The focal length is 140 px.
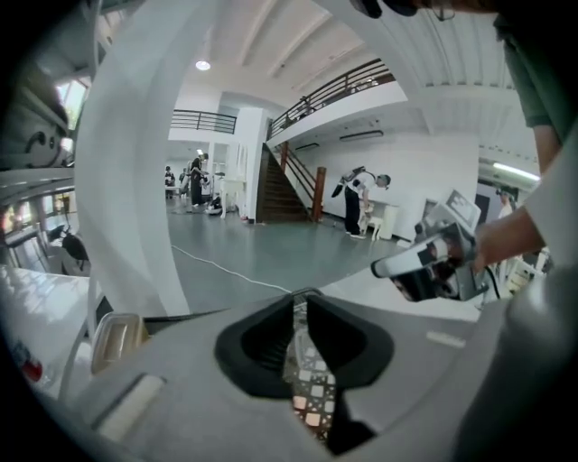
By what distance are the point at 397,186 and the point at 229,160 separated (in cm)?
447.0

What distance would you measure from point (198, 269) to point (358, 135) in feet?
12.223

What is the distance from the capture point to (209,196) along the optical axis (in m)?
3.868

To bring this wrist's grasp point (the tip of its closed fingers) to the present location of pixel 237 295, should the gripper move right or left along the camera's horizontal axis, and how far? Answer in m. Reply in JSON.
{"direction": "left", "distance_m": 0.372}

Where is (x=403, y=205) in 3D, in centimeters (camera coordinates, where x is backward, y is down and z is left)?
(-249.5, -53.8, -234.5)

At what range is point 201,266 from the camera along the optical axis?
3.206ft

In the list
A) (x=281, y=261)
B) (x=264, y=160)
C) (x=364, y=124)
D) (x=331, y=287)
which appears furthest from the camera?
(x=364, y=124)

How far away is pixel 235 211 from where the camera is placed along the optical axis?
9.881 ft

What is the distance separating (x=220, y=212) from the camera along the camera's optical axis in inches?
103.46

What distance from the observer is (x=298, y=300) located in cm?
40.4

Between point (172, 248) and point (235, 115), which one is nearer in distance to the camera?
point (172, 248)

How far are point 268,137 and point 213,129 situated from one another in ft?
7.370

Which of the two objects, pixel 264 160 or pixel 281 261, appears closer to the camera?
pixel 281 261

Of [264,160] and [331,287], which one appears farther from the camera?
[264,160]

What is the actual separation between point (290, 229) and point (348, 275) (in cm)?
132.4

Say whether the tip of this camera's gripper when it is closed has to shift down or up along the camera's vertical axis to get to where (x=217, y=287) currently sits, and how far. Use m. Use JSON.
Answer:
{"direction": "down", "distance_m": 0.334}

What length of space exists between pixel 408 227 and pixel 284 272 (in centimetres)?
290.1

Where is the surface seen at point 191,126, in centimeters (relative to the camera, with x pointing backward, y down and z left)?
(-339.1, -362.1, 364.4)

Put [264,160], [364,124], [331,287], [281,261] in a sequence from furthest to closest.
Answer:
1. [364,124]
2. [264,160]
3. [281,261]
4. [331,287]

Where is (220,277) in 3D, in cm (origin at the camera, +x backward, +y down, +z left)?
(-90.9, 35.3, 55.1)

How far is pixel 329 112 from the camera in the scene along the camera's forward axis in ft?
7.836

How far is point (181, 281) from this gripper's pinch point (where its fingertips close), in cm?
107.5

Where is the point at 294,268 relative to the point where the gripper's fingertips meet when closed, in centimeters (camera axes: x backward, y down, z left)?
(-109.3, 29.5, 1.1)

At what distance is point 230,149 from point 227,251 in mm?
3585

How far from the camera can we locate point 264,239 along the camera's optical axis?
1736 millimetres

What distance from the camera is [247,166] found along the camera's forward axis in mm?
2326

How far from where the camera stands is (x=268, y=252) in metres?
1.418
